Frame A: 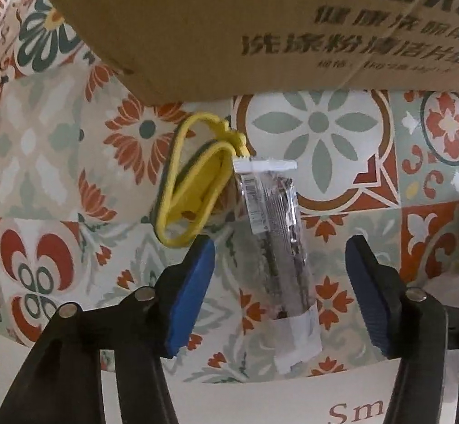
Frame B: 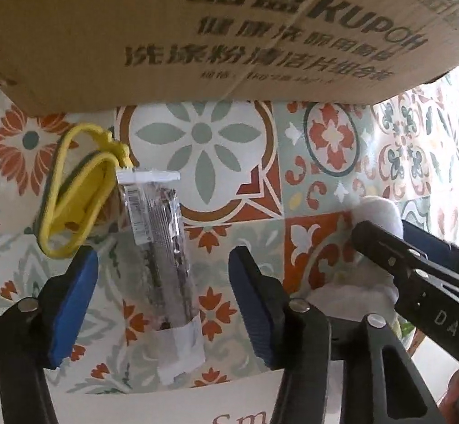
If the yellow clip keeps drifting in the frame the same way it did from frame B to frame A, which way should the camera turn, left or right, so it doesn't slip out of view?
Right
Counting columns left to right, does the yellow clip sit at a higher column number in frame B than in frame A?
No
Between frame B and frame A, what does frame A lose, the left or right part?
Right
